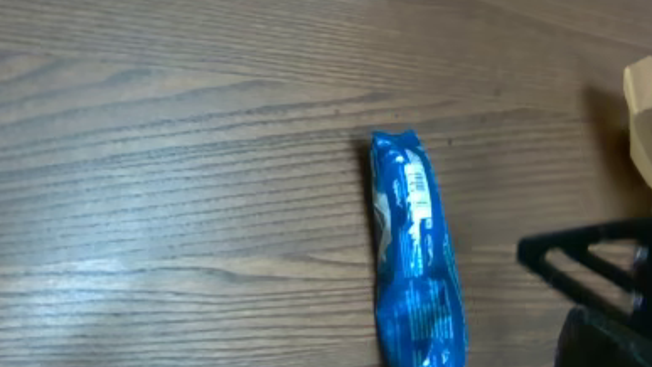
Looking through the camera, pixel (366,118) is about 41.1 cm away.
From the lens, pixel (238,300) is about 33.2 cm away.
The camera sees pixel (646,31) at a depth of 64.2 cm.
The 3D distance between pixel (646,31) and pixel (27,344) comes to 67.8 cm.
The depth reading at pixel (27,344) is 26.8 cm.
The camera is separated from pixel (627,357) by 8.2 cm.
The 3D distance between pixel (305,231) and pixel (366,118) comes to 10.1 cm.
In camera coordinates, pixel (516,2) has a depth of 53.2 cm.
